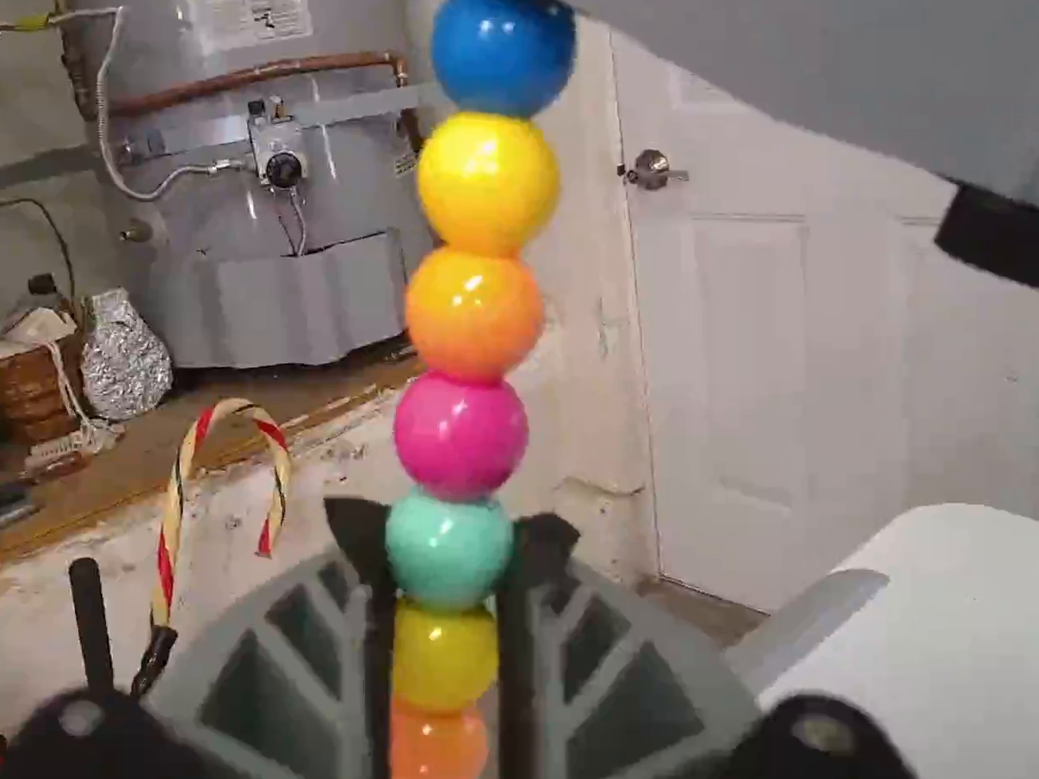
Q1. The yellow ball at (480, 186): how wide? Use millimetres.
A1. 17 mm.

